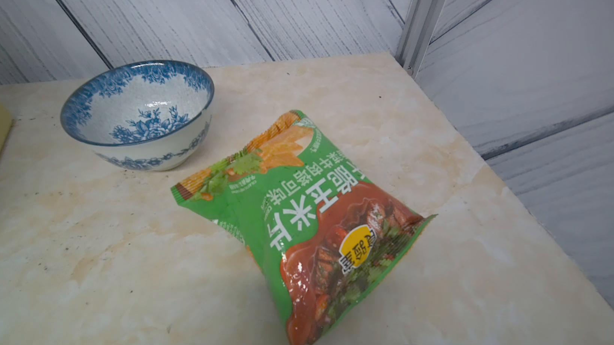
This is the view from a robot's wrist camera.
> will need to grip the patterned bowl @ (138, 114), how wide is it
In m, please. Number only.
0.113
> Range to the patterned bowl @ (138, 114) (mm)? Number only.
247
